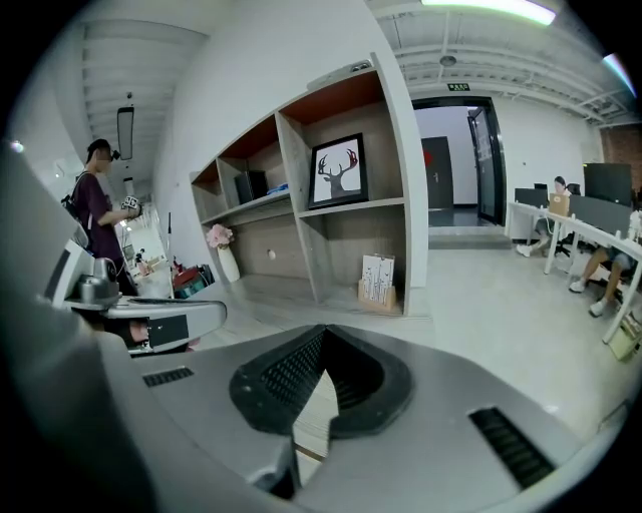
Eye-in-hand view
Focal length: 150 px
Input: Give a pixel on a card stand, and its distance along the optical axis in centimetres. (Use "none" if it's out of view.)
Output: x=378, y=282, 39.0 centimeters
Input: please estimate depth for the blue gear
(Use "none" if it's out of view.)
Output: none
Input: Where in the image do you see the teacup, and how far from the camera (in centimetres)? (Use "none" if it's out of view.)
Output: none
